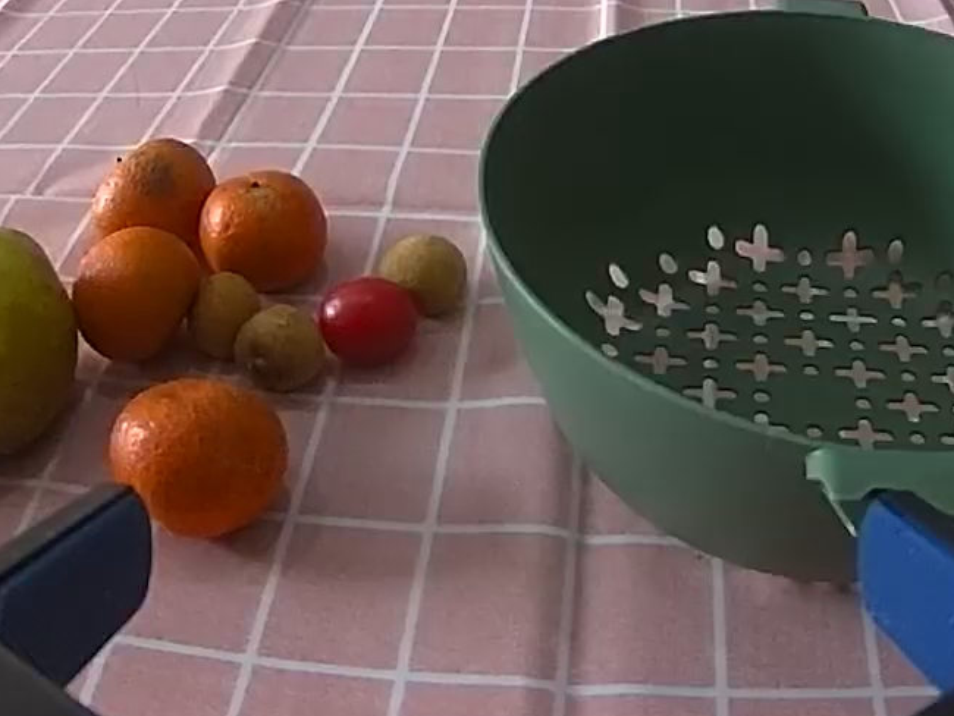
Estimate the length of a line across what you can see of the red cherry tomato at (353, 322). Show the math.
Actual span ~ 2.9 cm
Opposite edges: (319, 322), (416, 322)
Apparent span = 416 - 319 = 97 px
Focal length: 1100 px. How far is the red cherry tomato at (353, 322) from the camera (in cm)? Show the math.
Depth = focal length * actual span / apparent span = 1100 * 2.9 / 97 = 32.9 cm
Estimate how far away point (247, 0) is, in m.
0.561
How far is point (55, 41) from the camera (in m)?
0.537
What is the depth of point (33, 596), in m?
0.095
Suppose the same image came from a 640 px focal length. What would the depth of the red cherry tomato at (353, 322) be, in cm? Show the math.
Depth = focal length * actual span / apparent span = 640 * 2.9 / 97 = 19.1 cm
